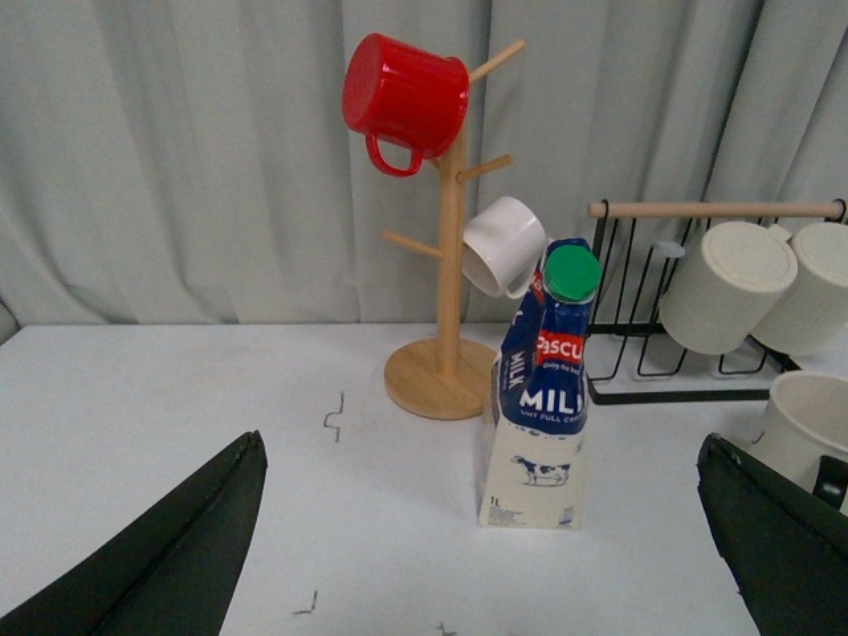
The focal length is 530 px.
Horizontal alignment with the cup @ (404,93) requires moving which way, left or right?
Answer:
left
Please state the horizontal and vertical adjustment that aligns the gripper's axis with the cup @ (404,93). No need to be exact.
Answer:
Left by 2 centimeters, then up by 3 centimeters.
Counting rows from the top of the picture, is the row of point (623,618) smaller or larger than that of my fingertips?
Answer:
Larger.
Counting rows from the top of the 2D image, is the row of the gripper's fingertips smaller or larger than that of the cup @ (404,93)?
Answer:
Larger.
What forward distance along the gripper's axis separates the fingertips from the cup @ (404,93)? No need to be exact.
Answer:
Roughly 31 centimeters.
